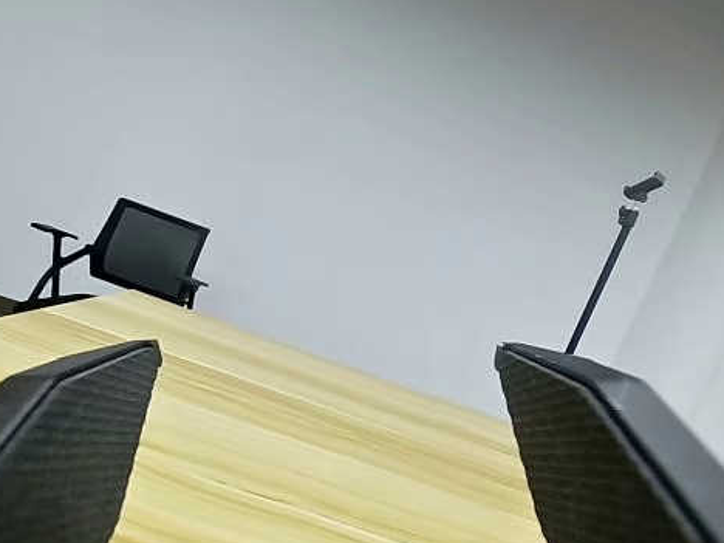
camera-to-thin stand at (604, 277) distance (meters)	1.062
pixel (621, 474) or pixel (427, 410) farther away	pixel (427, 410)
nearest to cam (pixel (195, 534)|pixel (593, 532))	pixel (593, 532)
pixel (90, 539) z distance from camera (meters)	0.068
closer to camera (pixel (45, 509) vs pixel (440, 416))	pixel (45, 509)
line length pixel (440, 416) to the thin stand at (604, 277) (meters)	0.547
